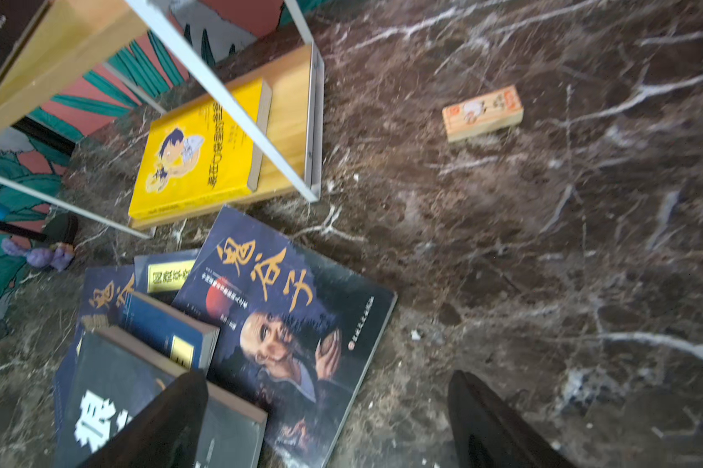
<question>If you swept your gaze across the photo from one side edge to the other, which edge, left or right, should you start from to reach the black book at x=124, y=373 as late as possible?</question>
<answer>Right.</answer>
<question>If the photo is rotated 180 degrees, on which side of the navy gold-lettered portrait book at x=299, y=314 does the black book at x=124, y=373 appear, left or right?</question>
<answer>Right.</answer>
